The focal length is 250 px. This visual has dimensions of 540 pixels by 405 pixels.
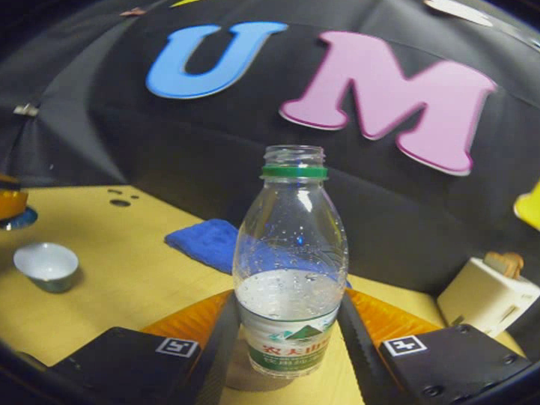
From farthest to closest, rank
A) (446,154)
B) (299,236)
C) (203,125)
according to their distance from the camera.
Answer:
(203,125)
(446,154)
(299,236)

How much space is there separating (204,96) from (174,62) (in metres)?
0.164

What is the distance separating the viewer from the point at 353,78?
440mm

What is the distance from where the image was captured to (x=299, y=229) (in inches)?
4.20

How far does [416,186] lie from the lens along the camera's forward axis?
0.448 metres

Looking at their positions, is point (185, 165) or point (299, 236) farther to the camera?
point (185, 165)

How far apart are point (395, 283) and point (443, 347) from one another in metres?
0.543

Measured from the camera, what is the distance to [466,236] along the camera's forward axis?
431 millimetres

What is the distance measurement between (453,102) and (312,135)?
33.4cm

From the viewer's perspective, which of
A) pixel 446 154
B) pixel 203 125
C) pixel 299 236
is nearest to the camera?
pixel 299 236

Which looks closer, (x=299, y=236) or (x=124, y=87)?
(x=299, y=236)

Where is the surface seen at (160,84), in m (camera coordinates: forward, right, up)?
(0.541, -0.291, 0.360)

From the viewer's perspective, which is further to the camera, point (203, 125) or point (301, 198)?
point (203, 125)

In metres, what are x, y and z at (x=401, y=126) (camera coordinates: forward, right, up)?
(0.431, 0.262, 0.183)

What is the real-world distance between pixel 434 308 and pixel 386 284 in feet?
0.480

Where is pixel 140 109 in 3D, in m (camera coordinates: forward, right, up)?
(0.558, -0.350, 0.292)

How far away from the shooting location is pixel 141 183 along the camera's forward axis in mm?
619

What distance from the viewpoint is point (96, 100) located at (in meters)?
0.517

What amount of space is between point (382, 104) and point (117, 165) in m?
0.684

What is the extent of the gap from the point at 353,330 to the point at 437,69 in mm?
601

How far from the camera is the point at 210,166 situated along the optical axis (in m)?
0.592

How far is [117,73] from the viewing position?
511 mm

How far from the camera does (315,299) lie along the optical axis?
0.106 m
